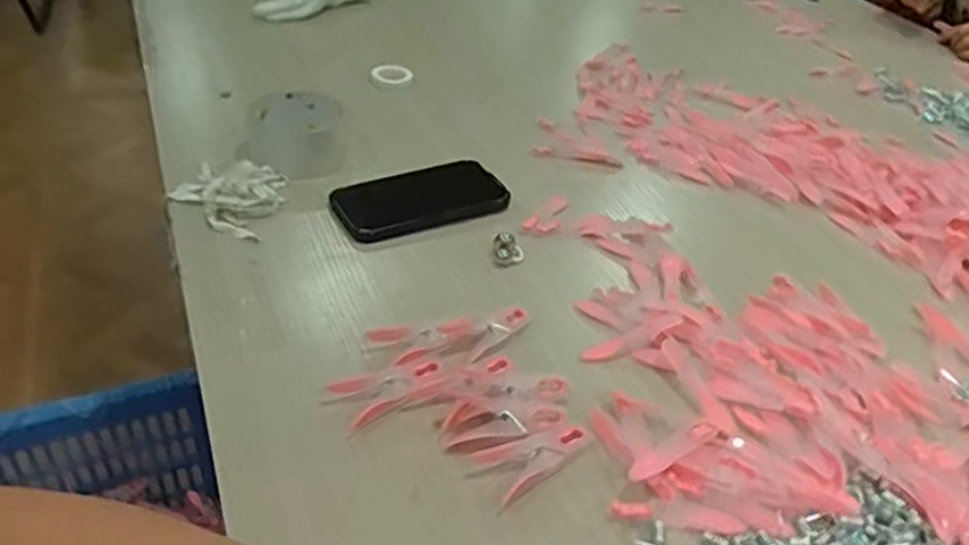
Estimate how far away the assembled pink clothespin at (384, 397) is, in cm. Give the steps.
Edges: (328, 400), (439, 372)
Actual span parallel to the image plane ~ 7.3 cm
Span in the image = sqrt((439 - 328)**2 + (400 - 372)**2) = 114 px
Focal length ~ 740 px
Depth = focal length * actual span / span in the image = 740 * 7.3 / 114 = 47.4 cm
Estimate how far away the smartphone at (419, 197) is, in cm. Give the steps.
Edges: (337, 220), (500, 182)
Actual span parallel to the image plane ~ 14.5 cm
Span in the image = sqrt((500 - 337)**2 + (220 - 182)**2) = 167 px
Depth = focal length * actual span / span in the image = 740 * 14.5 / 167 = 64.3 cm
